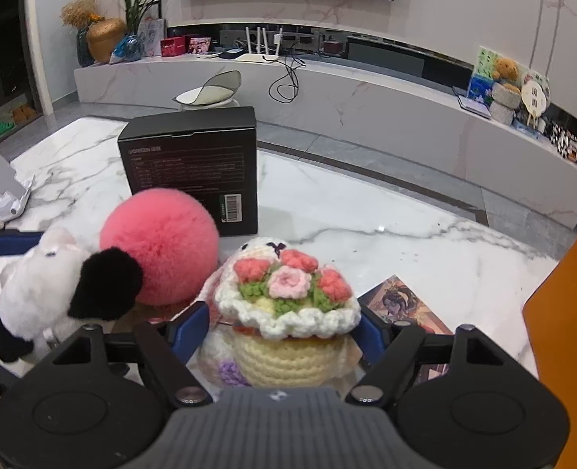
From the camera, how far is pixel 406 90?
1084 millimetres

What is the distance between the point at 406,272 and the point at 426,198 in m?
0.922

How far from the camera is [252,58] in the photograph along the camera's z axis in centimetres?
127.1

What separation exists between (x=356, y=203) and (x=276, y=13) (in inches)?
57.72

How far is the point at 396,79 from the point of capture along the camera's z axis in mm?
1218

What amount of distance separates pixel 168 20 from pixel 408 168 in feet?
5.594

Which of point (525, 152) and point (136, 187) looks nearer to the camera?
point (136, 187)

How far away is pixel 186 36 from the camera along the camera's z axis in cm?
149.6

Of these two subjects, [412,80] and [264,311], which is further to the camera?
[412,80]

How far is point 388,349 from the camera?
78 millimetres

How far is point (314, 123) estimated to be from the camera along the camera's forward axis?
132.2 cm

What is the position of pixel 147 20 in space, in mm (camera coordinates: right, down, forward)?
(-921, -1424, 1439)

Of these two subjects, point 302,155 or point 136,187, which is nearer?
point 136,187

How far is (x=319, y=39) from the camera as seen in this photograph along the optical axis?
1.279 m

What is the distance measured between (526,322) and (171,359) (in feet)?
0.913

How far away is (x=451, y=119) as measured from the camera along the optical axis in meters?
1.037

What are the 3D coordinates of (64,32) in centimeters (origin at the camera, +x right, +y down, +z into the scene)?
(-182.7, -167.9, 149.9)

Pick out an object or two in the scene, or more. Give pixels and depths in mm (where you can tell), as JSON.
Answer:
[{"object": "black box", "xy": [192, 164], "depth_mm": 201}, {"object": "printed card", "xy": [401, 308], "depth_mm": 183}, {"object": "pink pom-pom", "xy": [160, 248], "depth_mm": 161}, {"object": "crocheted flower doll", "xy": [285, 308], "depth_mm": 109}, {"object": "white phone stand", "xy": [0, 184]}, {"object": "orange container", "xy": [569, 328]}]
